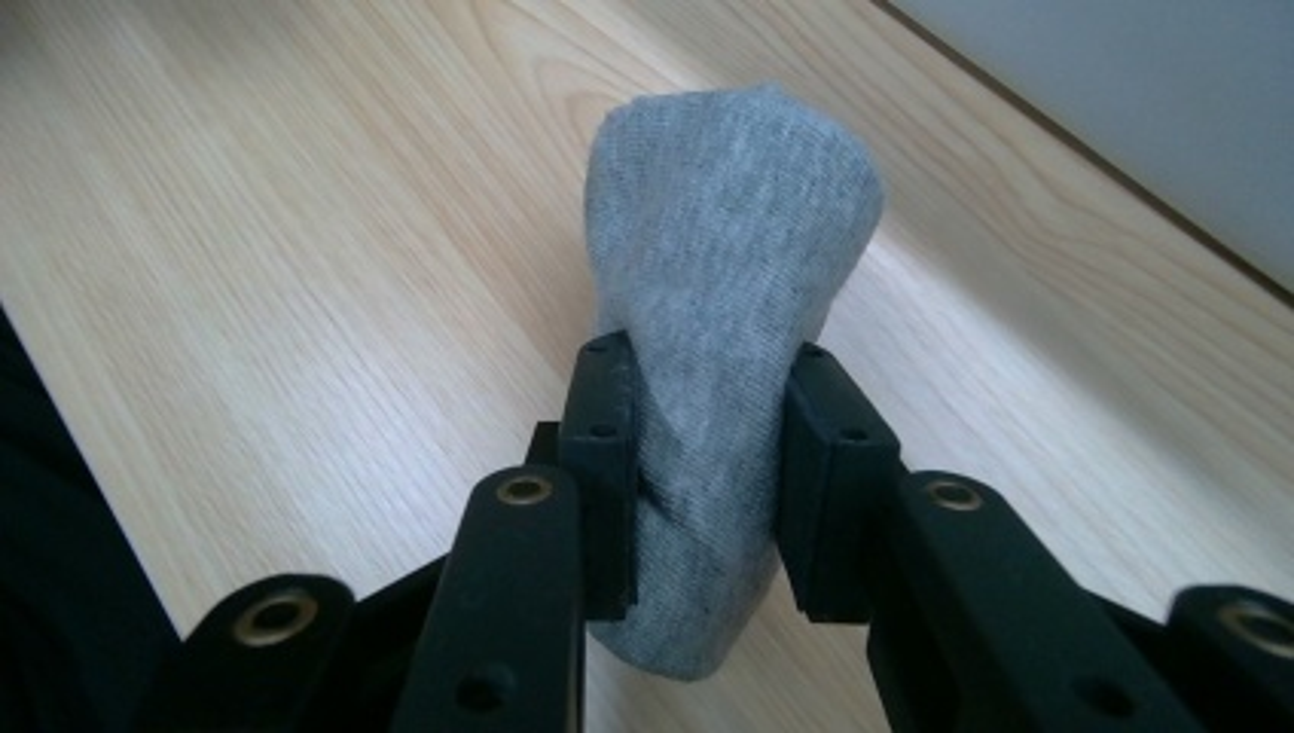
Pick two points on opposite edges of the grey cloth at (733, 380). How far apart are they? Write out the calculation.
Real size ≈ 7.6 cm
Edge pixels: (733, 93), (733, 639)
Size in the image = 639 − 93 = 546 px
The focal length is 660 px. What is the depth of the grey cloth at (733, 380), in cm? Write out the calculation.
Distance from the camera = focal length × real size / size in the image = 660 × 7.6 / 546 = 9.2 cm
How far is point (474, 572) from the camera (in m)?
0.060
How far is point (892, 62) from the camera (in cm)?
15.8
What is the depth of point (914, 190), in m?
0.148
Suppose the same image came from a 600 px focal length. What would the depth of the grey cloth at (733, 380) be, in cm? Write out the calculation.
Distance from the camera = focal length × real size / size in the image = 600 × 7.6 / 546 = 8.4 cm
